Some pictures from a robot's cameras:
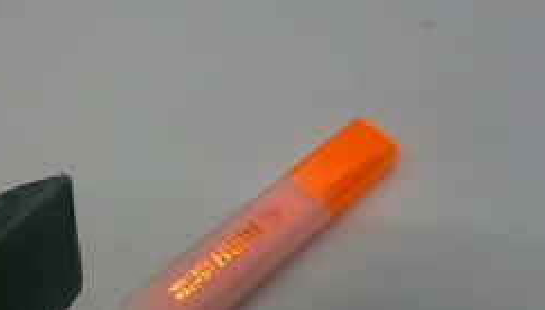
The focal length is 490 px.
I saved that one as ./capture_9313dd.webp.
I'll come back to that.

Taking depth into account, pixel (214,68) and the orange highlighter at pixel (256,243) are 0.106 m apart.
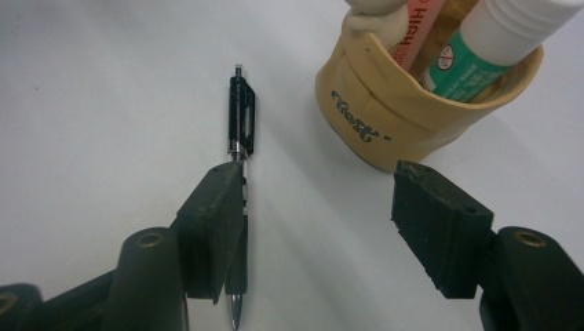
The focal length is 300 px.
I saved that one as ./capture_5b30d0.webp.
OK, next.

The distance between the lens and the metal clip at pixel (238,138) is 0.170 m.
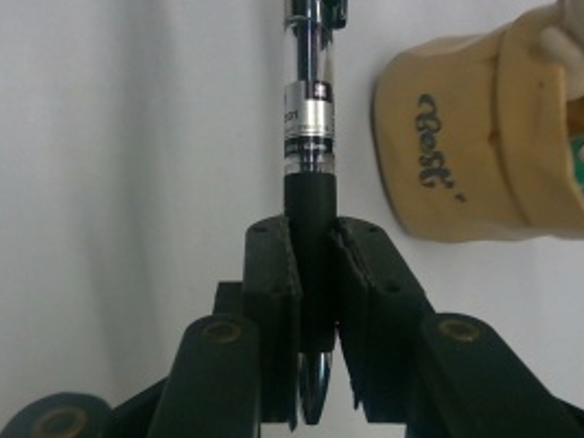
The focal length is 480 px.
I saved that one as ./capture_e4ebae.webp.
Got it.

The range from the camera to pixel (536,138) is 0.138 m.
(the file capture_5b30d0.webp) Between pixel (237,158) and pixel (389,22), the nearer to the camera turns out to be pixel (389,22).
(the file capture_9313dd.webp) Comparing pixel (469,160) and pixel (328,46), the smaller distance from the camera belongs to pixel (469,160).
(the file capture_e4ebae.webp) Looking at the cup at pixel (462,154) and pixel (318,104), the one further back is the cup at pixel (462,154).
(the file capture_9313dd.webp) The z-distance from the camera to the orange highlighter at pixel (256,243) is 0.167 m.
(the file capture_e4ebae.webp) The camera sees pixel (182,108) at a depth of 0.157 m.
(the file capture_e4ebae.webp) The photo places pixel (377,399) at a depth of 0.075 m.
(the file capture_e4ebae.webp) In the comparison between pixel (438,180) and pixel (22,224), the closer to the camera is pixel (22,224).
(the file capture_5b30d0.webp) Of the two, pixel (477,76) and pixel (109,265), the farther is pixel (109,265).
